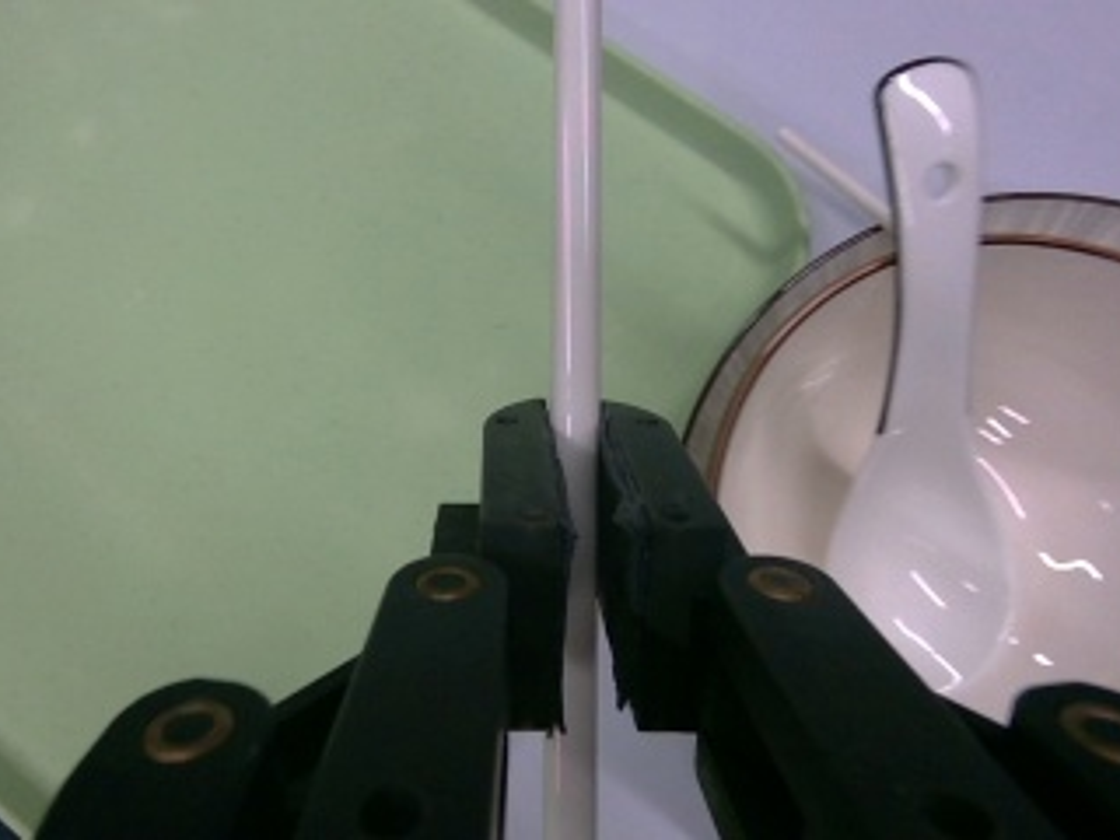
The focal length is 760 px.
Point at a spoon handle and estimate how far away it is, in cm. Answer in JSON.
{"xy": [925, 92], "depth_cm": 13.0}
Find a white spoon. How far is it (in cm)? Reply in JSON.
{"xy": [918, 558], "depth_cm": 17.1}
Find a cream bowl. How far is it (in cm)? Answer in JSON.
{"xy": [1111, 299], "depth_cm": 14.4}
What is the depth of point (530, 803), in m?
0.200
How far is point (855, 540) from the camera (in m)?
0.170
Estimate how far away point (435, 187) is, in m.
0.222
